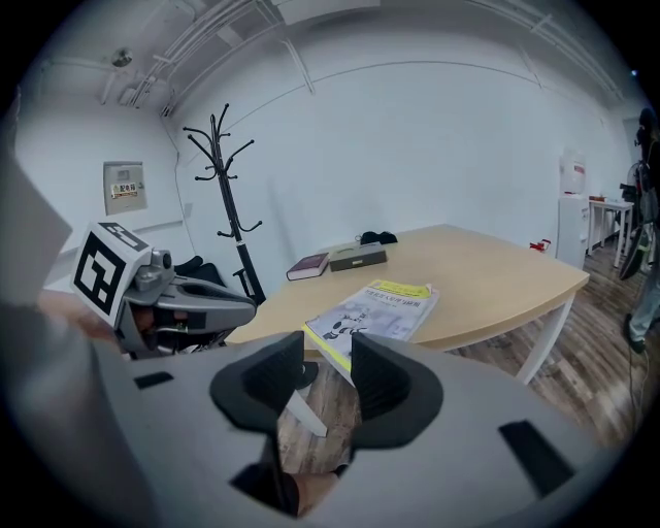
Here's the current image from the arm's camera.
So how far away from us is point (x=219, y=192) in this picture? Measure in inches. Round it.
Around 51 inches.

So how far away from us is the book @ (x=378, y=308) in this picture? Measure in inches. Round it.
Around 12 inches.

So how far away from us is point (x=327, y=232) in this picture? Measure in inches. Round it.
Around 48 inches.

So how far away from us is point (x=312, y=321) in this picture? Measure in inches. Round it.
Around 13 inches.

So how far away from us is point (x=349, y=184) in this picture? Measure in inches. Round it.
Around 42 inches.

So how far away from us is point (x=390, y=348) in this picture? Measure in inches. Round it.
Around 3 inches.

